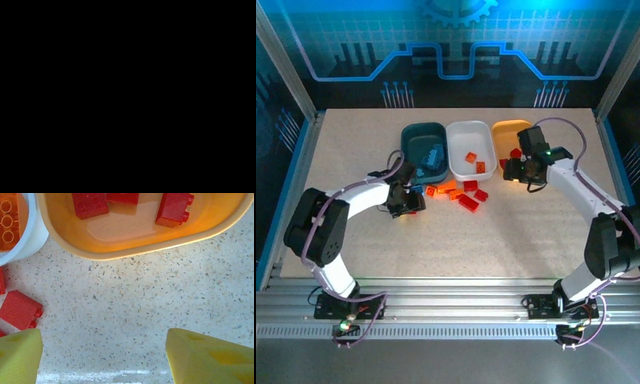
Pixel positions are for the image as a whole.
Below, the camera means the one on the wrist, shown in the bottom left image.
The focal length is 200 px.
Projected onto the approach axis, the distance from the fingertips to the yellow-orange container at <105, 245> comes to 0.13 m.
